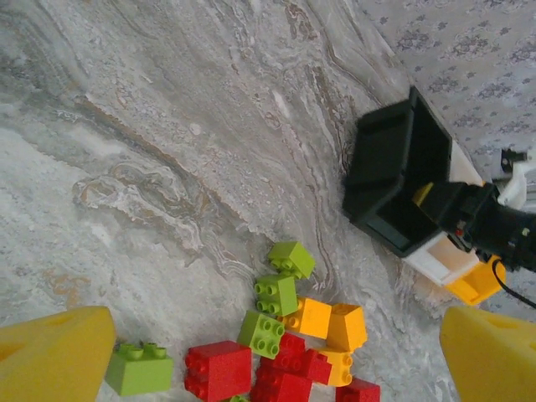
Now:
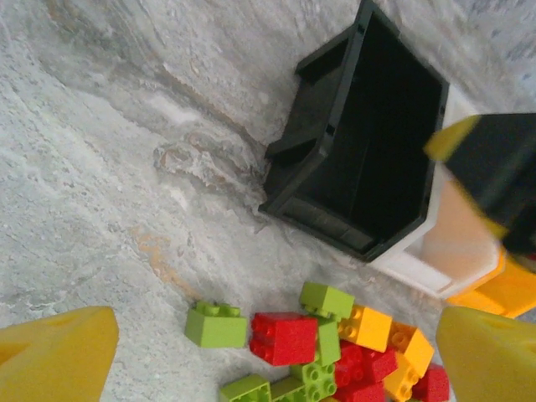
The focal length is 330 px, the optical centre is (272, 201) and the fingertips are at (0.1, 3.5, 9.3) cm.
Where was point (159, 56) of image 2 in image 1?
[81, 86]
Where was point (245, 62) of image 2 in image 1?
[177, 92]
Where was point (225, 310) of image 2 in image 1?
[150, 351]
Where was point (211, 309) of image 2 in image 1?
[134, 352]
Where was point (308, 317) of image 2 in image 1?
[242, 348]
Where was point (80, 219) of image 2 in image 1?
out of view
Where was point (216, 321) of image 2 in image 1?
[139, 365]
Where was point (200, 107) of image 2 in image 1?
[126, 139]
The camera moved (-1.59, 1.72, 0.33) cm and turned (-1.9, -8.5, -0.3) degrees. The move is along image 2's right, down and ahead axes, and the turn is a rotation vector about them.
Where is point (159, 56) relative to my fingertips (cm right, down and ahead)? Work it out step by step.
Same point in image 1: (81, 86)
Lens distortion: small
Corrected for the turn = (81, 86) rotated by (1.9, 8.5, 0.3) degrees = (140, 81)
Shift in y = 81 - 56 = 25 px
Pixels from centre = 81 - 201 = -120 px
Depth = (focal length * move down - pixels from centre * move ahead) / shift = (330 * 1.72 - (-120) * 0.33) / 25 = (567.6 - (-39.6)) / 25 = 607.2 / 25 = 24.3 cm
Right of the camera = (x - centre x) * depth / focal length = (159 - 272) * 24.3 / 330 = -8.3 cm
Down from the camera = (y - centre y) * depth / focal length = (56 - 201) * 24.3 / 330 = -10.7 cm
From the fingertips = (right, down, depth) - fingertips = (-8.3, -10.7, 24.3) - (0.1, 3.5, 9.3) = (-8.4, -14.2, 15.0) cm
Between the fingers? no
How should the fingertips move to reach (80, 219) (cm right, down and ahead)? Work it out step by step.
Same point in image 1: out of view, so can't triangulate
Depth by eye ~ 20.3 cm
Right of the camera = (x - centre x) * depth / focal length = (80 - 272) * 20.3 / 330 = -11.8 cm
Down from the camera = (y - centre y) * depth / focal length = (219 - 201) * 20.3 / 330 = 1.1 cm
From the fingertips = (right, down, depth) - fingertips = (-11.8, 1.1, 20.3) - (0.1, 3.5, 9.3) = (-11.9, -2.4, 11.0) cm
Between the fingers? no
